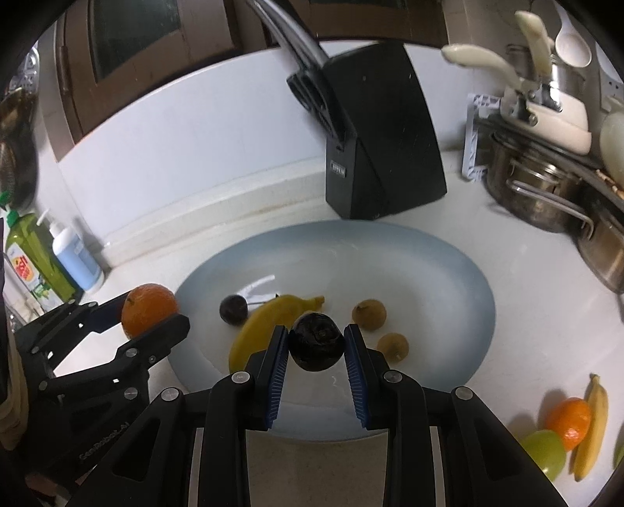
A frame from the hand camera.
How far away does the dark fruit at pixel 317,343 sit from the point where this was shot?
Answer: The camera is 4.3 inches from the dark fruit at pixel 317,343.
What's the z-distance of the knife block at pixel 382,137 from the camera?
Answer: Close to 9.0 inches.
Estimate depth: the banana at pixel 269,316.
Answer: Maybe 7.3 inches.
